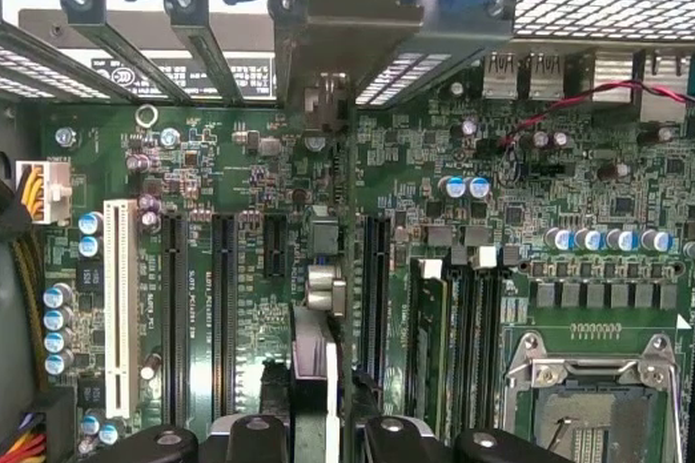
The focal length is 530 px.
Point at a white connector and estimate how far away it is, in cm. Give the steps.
Position in the image: (53, 192)
Opposite edges: (43, 161), (43, 224)
Size in pixels = 224 - 161 = 63 px
True size ~ 2.3 cm
Depth = focal length * true size / size in pixels = 530 * 2.3 / 63 = 19.3 cm
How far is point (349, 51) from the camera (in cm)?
12.1
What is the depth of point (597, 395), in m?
0.221
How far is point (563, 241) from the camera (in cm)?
20.8
